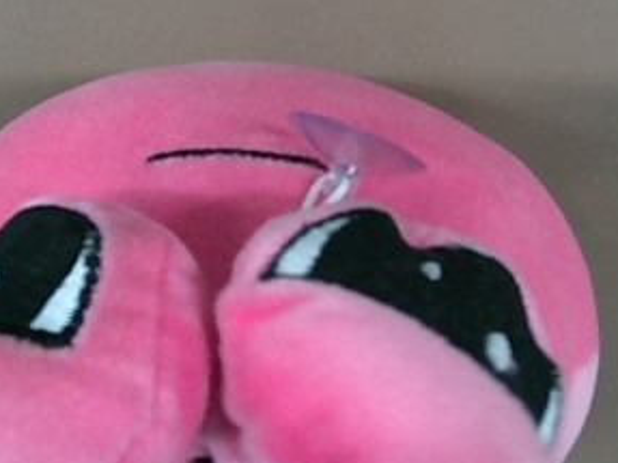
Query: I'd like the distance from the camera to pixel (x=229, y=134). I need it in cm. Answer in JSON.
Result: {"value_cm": 17.0}
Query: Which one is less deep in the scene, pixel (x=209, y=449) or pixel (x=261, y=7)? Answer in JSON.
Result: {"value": "pixel (x=209, y=449)"}
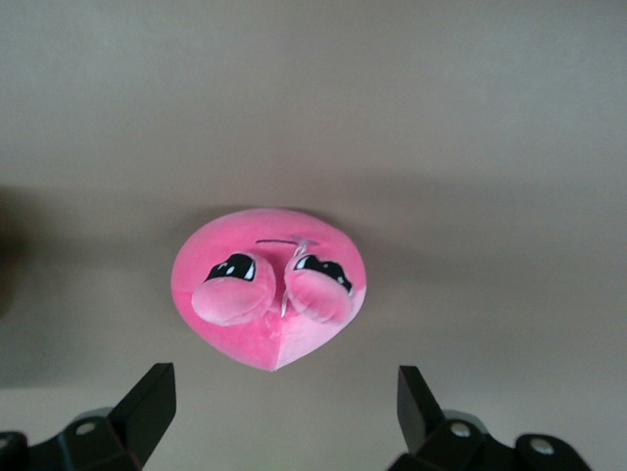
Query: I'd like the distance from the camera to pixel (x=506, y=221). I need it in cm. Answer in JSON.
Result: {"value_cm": 43.8}
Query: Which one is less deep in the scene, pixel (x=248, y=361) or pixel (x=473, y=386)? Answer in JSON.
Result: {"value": "pixel (x=248, y=361)"}
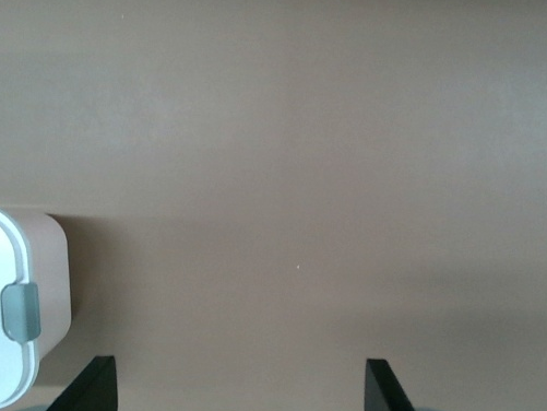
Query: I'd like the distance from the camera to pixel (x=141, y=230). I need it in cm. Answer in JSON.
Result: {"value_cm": 59.9}
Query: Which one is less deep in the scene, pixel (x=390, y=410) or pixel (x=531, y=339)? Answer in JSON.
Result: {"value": "pixel (x=390, y=410)"}
